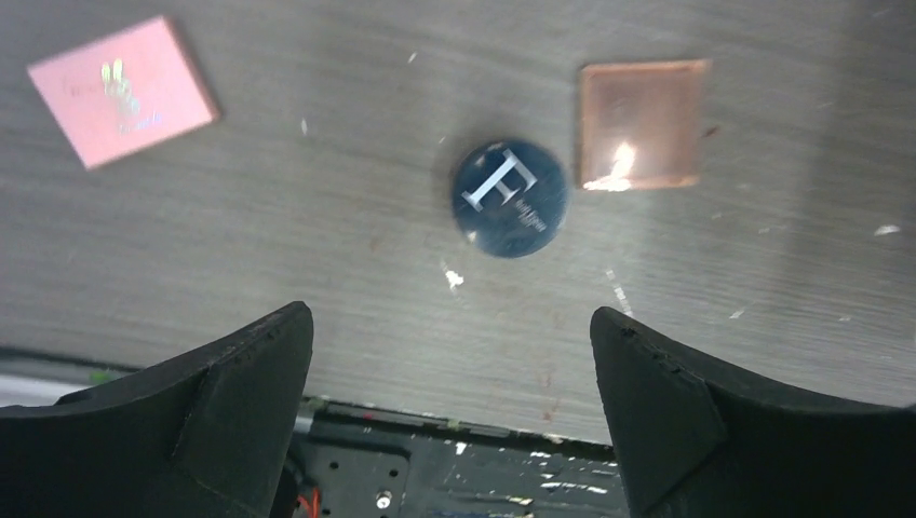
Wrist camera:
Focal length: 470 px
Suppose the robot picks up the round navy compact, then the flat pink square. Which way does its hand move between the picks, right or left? Left
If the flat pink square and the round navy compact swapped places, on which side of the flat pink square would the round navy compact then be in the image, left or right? Left
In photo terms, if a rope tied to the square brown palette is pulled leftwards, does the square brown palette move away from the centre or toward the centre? Toward the centre
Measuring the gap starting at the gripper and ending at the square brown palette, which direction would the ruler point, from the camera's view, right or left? Right
